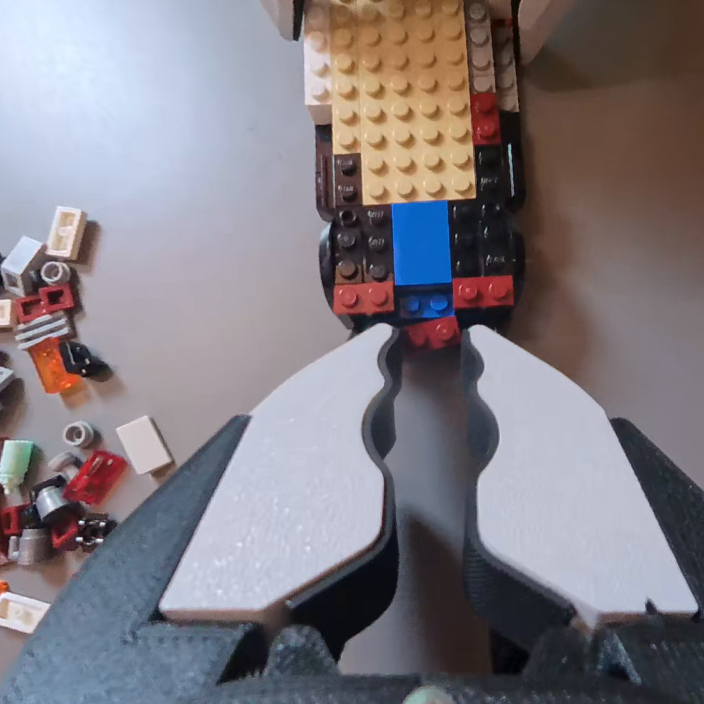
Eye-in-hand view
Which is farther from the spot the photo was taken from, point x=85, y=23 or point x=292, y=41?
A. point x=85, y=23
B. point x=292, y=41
A.
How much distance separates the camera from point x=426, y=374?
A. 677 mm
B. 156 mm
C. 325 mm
B.
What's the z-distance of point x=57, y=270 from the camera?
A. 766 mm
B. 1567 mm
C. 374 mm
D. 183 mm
D.
